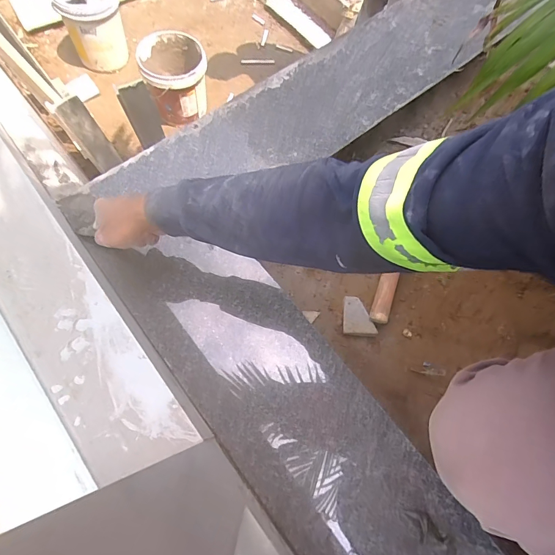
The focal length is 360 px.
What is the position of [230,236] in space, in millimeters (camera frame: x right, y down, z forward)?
(-50, -44, 387)

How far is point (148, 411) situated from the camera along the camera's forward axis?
0.424m

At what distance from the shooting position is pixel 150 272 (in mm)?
567

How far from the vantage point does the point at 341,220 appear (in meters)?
0.308

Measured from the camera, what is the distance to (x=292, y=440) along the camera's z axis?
486 millimetres

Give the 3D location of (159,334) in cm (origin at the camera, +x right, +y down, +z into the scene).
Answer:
(-17.4, 8.3, 53.4)

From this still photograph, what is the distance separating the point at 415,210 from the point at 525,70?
20.7cm

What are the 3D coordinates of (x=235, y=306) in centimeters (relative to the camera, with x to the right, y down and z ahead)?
(-6.3, 4.4, 55.0)

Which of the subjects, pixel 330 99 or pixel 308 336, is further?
pixel 330 99

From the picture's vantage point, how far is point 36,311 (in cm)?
46.7

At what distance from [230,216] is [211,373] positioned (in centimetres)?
25.1

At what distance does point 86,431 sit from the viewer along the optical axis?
0.416m

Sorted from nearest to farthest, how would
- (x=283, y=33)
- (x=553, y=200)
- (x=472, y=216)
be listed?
(x=553, y=200) → (x=472, y=216) → (x=283, y=33)

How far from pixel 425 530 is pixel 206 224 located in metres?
0.459

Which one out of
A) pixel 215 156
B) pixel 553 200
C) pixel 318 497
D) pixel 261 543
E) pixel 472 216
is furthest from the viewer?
pixel 215 156

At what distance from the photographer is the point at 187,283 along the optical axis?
56.2 cm

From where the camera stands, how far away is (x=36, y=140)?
25.77 inches

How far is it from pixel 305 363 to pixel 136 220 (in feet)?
0.973

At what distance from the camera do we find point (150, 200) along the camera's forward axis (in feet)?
1.355

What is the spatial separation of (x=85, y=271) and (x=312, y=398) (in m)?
0.352

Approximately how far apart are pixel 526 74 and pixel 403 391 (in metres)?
0.460

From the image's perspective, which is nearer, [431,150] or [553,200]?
[553,200]

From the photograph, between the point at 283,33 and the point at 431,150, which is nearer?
the point at 431,150
